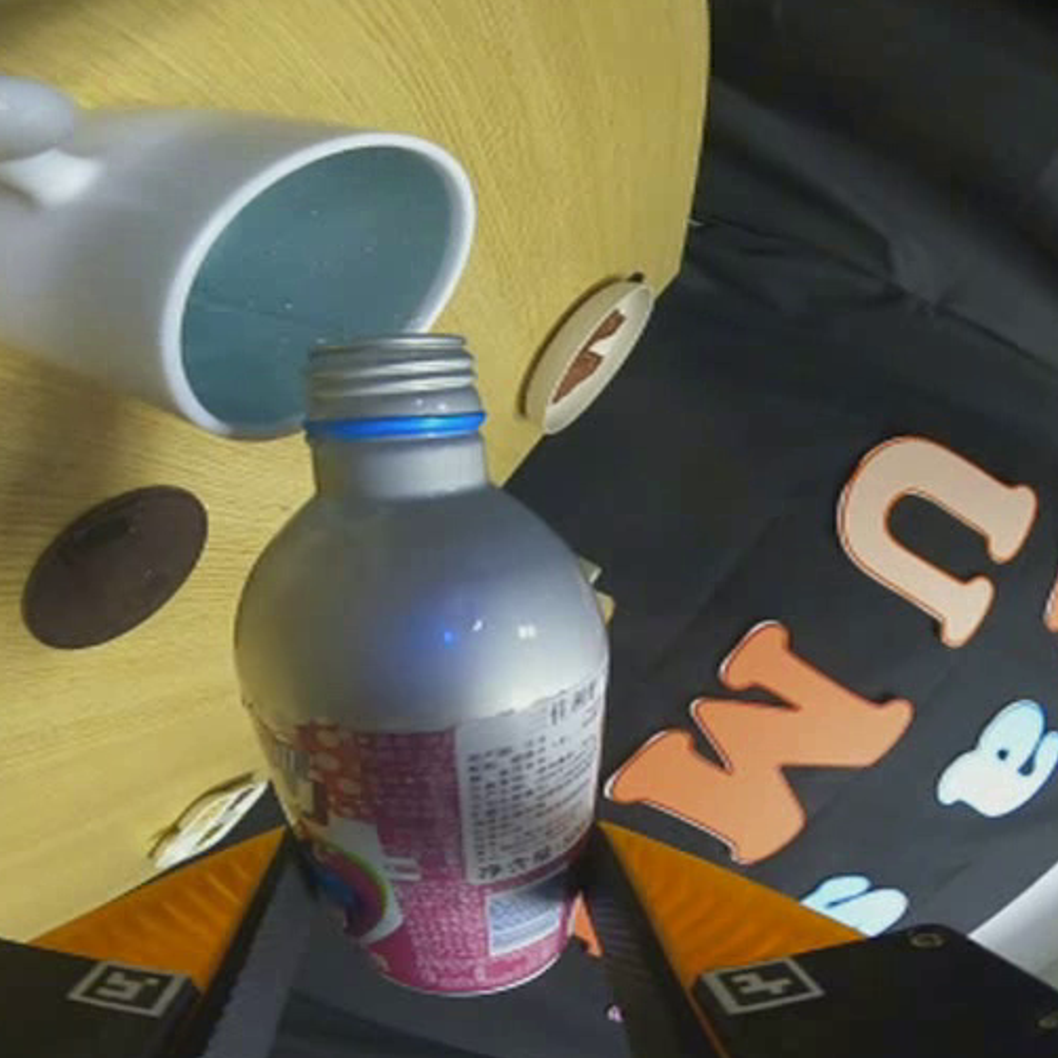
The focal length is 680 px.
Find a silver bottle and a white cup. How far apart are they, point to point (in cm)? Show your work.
Silver bottle: pixel (422, 650), depth ~ 9.8 cm
White cup: pixel (159, 249), depth ~ 9.7 cm
Difference across the image ~ 8.9 cm
Depth difference = 9.8 - 9.7 = 0.1 cm
Distance = sqrt(difference across the image**2 + depth difference**2) = sqrt(8.9**2 + 0.1**2) = 8.9 cm
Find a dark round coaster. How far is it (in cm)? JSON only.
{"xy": [114, 565], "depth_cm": 28.4}
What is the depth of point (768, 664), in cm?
78.4
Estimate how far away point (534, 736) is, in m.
0.106
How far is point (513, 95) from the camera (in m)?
0.314
